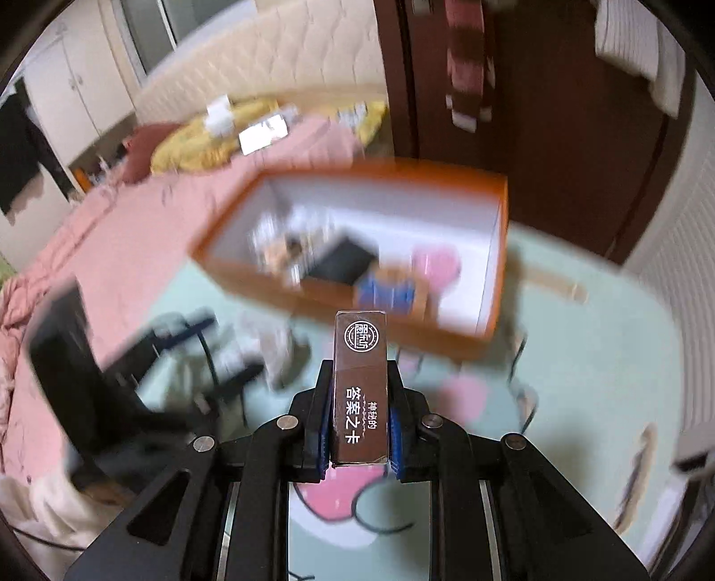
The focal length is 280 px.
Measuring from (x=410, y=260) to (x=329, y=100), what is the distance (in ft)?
2.418

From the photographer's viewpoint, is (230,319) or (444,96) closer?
(230,319)

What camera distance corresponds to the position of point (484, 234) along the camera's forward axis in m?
0.221

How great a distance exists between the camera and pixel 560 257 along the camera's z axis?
216 mm

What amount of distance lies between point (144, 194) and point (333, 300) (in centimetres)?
111.9

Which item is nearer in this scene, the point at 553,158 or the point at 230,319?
the point at 230,319

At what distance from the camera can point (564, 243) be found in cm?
64.8

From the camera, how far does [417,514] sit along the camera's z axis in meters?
0.135

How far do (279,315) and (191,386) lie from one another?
10.8 cm

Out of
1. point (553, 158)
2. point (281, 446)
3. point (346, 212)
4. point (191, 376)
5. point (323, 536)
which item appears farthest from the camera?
point (553, 158)

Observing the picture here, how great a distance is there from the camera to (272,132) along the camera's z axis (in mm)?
684

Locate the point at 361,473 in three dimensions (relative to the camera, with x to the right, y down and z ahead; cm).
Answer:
(0.3, 11.4, 15.6)

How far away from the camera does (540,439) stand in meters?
0.144

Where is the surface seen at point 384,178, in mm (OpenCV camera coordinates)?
(24, -103, 217)

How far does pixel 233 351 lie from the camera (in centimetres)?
22.1

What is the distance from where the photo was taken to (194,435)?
0.386 feet

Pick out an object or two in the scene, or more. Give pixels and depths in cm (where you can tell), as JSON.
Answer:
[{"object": "pale green tabletop", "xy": [581, 367], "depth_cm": 16.3}, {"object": "open orange cardboard box", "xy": [486, 322]}]

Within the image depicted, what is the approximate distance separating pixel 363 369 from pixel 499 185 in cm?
17.5
